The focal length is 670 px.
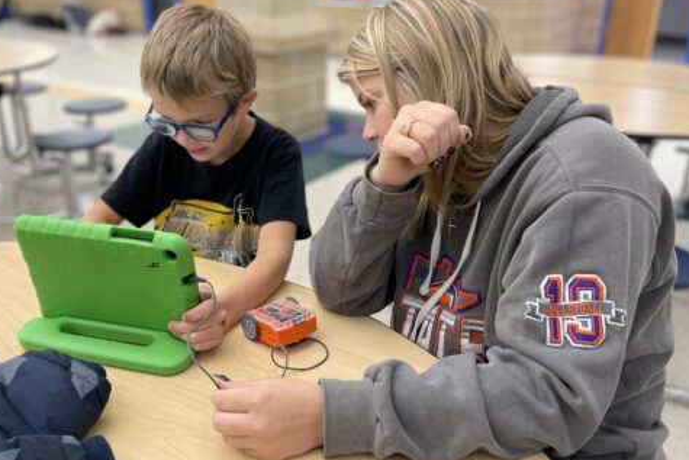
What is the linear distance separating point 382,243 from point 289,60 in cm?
377

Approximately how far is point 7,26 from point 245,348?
1143 cm

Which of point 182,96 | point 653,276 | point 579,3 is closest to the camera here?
point 653,276

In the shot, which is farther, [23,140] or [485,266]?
[23,140]

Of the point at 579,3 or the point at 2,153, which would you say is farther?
the point at 579,3

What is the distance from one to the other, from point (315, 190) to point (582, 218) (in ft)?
9.69

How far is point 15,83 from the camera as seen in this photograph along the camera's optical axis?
12.8ft

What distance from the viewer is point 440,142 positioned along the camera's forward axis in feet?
2.79

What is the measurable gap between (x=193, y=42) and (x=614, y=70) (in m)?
2.78

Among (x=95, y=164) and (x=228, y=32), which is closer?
(x=228, y=32)

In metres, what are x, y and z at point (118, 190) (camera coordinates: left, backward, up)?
(0.50, -1.48, 0.09)

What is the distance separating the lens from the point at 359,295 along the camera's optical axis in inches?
43.0

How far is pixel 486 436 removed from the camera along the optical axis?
2.52ft

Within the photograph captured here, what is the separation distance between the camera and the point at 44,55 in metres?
3.69

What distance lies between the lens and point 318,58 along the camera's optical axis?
4.89 metres

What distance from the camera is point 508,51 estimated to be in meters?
0.96

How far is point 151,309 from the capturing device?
3.13 ft

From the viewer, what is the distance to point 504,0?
275 inches

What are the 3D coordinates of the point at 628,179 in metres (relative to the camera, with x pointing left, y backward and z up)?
(-0.34, -0.82, 0.06)

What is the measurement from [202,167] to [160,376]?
2.16 feet

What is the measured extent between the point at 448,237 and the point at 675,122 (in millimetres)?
1707

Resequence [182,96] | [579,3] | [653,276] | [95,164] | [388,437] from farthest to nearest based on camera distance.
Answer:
[579,3], [95,164], [182,96], [653,276], [388,437]

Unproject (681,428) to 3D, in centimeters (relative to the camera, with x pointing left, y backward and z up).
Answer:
(-101, -207, -60)
